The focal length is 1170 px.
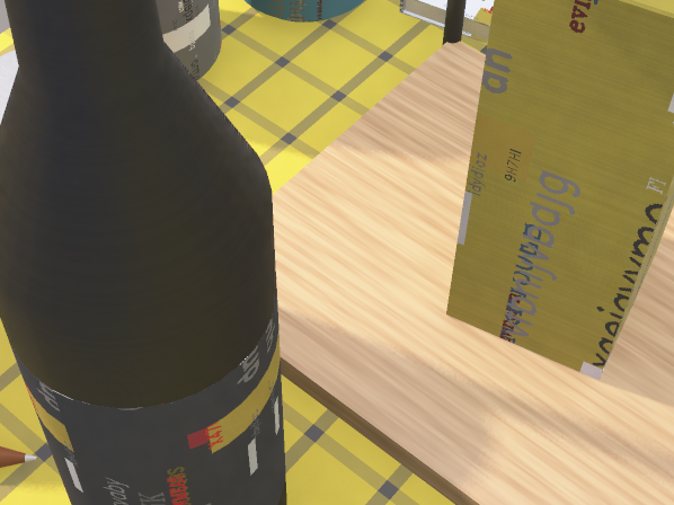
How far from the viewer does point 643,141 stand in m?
0.362

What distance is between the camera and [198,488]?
345 millimetres

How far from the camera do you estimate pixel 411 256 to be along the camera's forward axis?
50.3 centimetres

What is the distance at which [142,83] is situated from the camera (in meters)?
0.247

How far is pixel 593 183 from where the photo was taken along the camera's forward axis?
38.6cm

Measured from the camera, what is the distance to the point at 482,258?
44.5 cm

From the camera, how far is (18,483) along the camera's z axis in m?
0.452

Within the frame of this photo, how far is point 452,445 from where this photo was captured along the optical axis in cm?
44.9

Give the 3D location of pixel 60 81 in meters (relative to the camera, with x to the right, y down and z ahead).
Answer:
(-0.057, -0.035, 0.239)

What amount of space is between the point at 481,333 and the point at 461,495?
7.1 centimetres

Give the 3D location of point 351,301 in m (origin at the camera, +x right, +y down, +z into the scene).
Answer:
(0.006, 0.020, 0.488)

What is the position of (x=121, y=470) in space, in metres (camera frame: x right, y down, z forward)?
(-0.061, 0.062, 0.331)

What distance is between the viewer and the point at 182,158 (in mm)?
261
